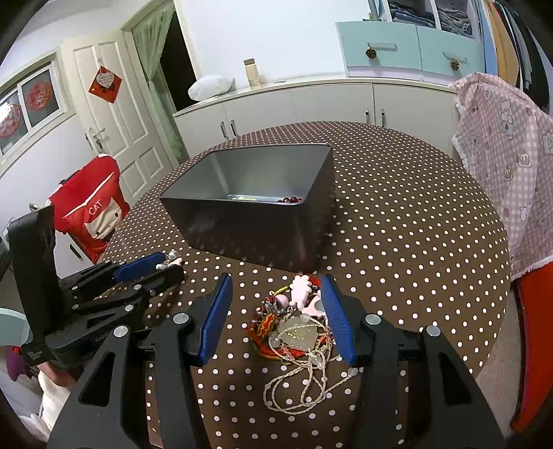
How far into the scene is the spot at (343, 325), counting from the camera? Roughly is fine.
Approximately 8 cm.

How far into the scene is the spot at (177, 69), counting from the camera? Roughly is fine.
Approximately 162 cm.

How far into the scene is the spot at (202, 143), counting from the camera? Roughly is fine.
Approximately 119 cm.

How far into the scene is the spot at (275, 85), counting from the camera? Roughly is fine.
Approximately 86 cm.

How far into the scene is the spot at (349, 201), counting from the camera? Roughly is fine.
Approximately 22 cm.

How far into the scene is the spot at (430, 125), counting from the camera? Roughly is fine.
Approximately 68 cm.

